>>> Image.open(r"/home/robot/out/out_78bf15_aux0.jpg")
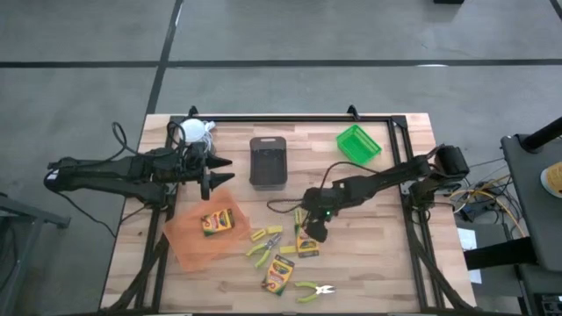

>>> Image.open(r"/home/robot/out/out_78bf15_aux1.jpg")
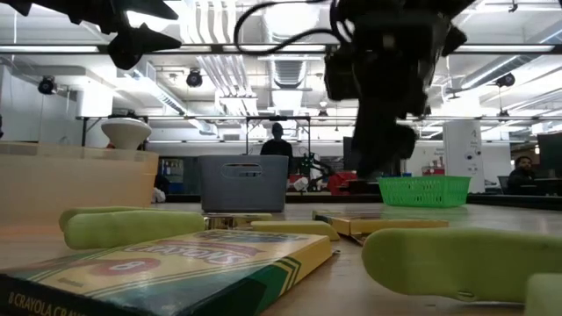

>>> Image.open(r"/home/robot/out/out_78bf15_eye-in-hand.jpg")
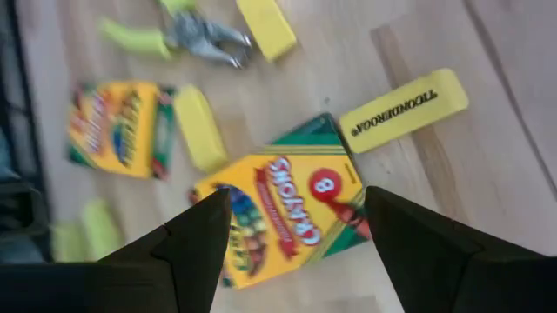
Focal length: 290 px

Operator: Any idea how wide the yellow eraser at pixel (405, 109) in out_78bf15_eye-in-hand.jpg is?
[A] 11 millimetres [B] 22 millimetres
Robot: [B]
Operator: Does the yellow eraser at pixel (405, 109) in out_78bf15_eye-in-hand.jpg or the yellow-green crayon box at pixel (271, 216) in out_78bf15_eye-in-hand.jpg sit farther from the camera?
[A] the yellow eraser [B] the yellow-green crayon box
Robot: [B]
